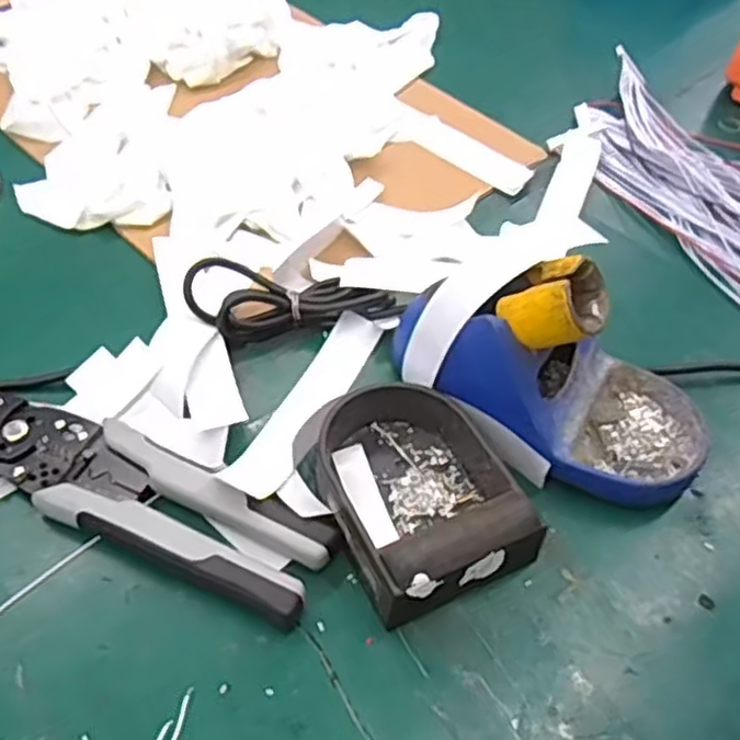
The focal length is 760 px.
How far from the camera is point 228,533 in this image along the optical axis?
339 mm

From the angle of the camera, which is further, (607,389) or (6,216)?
(6,216)

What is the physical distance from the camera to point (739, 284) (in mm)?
461

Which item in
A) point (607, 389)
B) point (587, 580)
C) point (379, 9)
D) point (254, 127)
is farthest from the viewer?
point (379, 9)

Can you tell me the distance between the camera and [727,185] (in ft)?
1.652

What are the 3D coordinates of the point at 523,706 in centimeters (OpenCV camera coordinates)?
(6.1, 13.3, 30.0)

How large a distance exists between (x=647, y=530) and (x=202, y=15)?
48.4 cm

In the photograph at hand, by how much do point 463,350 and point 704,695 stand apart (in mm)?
174

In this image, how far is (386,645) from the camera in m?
0.313

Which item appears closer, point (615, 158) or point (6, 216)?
point (6, 216)

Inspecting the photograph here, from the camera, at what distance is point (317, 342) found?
0.419m

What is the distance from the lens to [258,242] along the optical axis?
17.92 inches

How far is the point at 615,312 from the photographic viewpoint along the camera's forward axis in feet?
1.455

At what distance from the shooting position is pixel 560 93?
594 millimetres

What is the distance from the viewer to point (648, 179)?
51.6 centimetres

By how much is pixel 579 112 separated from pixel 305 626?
42.7cm

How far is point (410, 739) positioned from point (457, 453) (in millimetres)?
130

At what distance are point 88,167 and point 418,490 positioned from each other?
304mm

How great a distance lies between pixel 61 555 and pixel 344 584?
0.125m

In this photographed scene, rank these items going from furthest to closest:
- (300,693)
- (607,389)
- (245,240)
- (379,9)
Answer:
(379,9), (245,240), (607,389), (300,693)

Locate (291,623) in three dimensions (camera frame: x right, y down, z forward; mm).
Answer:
(-33, 105, 316)

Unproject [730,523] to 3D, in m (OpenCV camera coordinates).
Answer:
(0.170, 0.073, 0.358)

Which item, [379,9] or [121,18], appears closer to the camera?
[121,18]
